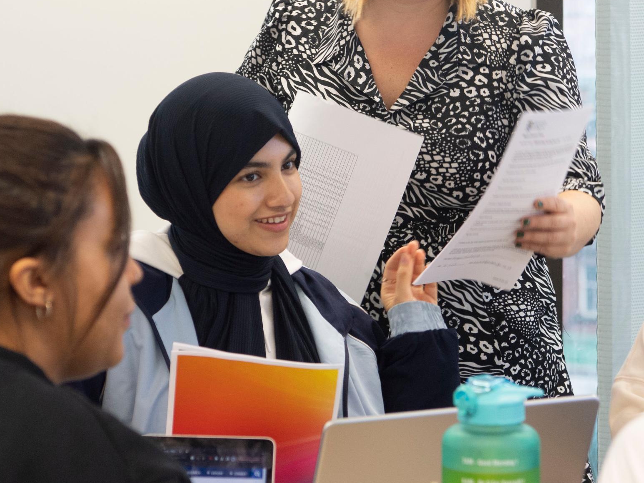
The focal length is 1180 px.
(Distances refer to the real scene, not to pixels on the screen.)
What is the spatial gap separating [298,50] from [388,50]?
173 mm

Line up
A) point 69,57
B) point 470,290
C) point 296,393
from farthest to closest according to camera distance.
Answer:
point 69,57
point 470,290
point 296,393

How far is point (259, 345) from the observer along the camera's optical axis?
1.86 meters

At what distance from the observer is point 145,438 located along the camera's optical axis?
3.39 ft

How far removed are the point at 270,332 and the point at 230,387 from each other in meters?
0.38

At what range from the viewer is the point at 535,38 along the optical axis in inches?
85.6

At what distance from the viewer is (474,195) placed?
219 centimetres

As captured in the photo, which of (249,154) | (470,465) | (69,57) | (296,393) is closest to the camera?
(470,465)

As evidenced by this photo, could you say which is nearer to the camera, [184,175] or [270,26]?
[184,175]

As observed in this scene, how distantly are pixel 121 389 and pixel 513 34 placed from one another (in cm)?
99

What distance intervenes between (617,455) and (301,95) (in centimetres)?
127

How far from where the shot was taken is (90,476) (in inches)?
35.1

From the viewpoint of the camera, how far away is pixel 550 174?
1.90m

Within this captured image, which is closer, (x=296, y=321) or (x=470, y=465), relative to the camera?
(x=470, y=465)

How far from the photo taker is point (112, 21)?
3.30 m

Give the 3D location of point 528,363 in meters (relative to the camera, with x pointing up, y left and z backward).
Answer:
(-0.23, -0.38, -2.17)

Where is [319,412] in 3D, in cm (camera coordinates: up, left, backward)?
(-22, 0, -155)

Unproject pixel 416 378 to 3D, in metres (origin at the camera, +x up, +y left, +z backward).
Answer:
(-0.21, -0.15, -1.84)

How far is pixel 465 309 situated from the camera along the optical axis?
7.15ft

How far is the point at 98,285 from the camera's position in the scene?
3.31 feet

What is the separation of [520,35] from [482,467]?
4.16 feet

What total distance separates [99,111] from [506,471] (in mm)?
2450

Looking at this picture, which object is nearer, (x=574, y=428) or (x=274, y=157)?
(x=574, y=428)
